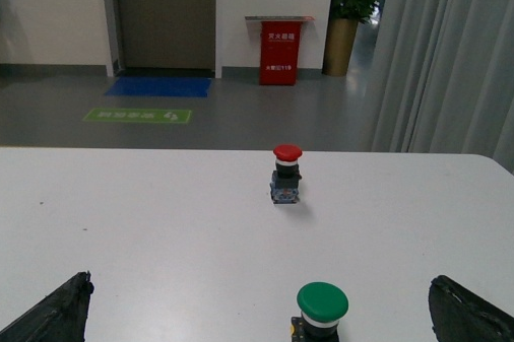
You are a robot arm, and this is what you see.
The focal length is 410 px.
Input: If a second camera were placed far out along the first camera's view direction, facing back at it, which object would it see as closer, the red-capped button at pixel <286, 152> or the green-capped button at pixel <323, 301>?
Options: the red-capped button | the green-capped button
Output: the red-capped button
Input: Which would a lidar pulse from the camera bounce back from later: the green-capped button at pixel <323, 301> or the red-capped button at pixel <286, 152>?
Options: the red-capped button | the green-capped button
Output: the red-capped button
